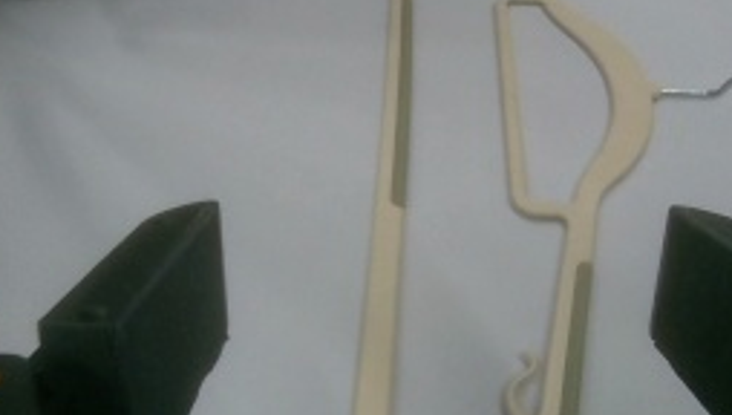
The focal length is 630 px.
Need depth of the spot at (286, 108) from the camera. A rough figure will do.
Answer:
The depth is 30 centimeters.
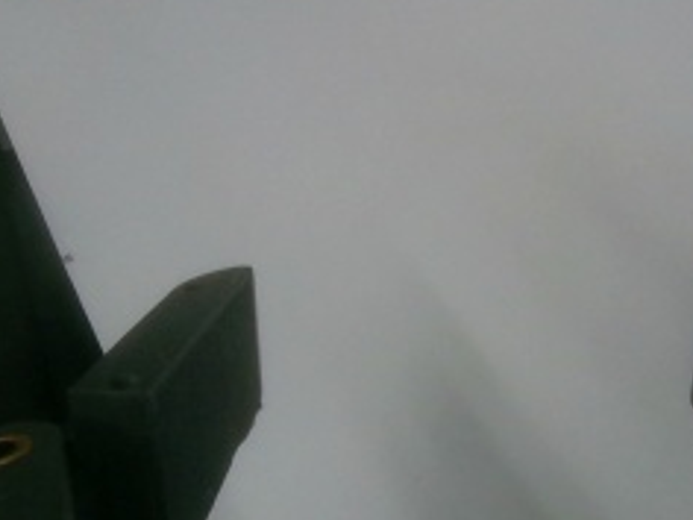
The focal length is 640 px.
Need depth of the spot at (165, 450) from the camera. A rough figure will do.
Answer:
The depth is 7 centimeters.
